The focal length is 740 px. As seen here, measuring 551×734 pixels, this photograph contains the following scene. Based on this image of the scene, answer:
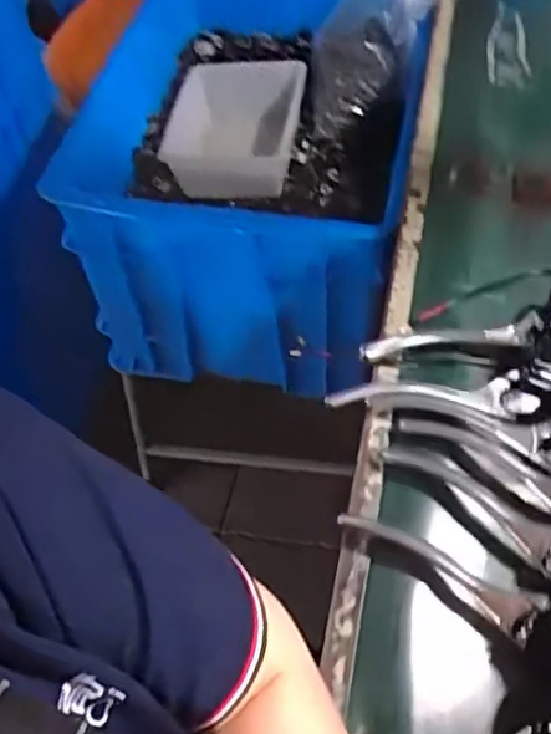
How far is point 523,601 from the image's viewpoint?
42.8cm

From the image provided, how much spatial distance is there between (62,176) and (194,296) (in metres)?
0.184

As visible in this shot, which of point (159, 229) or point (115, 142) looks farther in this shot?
point (115, 142)

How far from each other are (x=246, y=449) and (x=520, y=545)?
2.751ft

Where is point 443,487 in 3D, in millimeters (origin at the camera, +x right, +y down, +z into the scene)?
(114, 82, 491)

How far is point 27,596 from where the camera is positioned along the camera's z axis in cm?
23.7

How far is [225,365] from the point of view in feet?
3.143

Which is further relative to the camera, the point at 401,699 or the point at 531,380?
the point at 531,380

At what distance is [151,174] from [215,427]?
0.463m

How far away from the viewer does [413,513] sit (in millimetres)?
502

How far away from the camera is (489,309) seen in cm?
61.1

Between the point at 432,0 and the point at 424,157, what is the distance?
10.01 inches

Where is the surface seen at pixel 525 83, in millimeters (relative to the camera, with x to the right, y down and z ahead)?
(293, -330, 876)

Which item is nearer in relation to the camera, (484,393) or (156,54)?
(484,393)

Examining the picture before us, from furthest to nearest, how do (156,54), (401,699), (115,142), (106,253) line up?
(156,54) → (115,142) → (106,253) → (401,699)

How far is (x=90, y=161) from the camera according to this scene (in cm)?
85.1

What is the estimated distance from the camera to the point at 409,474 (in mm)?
504

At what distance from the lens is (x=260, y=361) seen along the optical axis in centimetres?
92.5

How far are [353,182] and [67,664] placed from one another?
86.8 cm

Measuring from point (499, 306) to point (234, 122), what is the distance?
476 millimetres

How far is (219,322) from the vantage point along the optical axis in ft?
2.889

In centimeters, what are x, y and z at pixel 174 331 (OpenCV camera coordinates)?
(-12.4, -4.3, 92.6)

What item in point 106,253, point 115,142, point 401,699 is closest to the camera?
point 401,699
